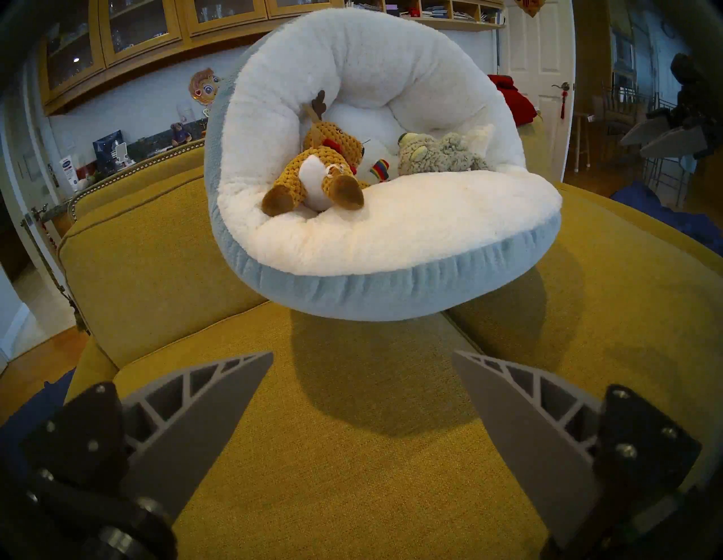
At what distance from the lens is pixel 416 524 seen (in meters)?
0.197

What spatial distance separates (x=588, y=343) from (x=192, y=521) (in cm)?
48.8

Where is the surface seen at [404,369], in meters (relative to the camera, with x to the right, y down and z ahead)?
(0.051, 0.105, 0.323)

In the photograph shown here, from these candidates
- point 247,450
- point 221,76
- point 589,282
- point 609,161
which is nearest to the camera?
point 247,450

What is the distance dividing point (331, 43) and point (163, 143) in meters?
1.687

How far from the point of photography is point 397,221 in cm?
22.7

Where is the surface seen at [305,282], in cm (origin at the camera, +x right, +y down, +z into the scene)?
(-4.4, 0.1, 21.4)

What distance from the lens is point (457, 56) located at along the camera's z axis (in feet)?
1.209

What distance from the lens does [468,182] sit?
0.921 ft

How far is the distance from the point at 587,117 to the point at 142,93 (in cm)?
368.0

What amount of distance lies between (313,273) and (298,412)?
0.582ft

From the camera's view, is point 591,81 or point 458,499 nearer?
point 458,499

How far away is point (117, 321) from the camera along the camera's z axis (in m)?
0.454

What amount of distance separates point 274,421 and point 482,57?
2.991m

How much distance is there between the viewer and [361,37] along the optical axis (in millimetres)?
304

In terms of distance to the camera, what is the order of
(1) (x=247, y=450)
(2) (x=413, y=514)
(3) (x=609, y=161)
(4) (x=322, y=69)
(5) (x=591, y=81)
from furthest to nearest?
(3) (x=609, y=161)
(5) (x=591, y=81)
(4) (x=322, y=69)
(1) (x=247, y=450)
(2) (x=413, y=514)

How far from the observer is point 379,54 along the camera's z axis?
0.329 meters

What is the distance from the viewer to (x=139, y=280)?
1.478 feet

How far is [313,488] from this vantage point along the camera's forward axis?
0.232 m

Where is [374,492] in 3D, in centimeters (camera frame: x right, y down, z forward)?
(1.2, 18.7, 22.3)

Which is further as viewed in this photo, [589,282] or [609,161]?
[609,161]

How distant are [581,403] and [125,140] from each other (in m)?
2.118

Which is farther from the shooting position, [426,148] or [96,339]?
[96,339]
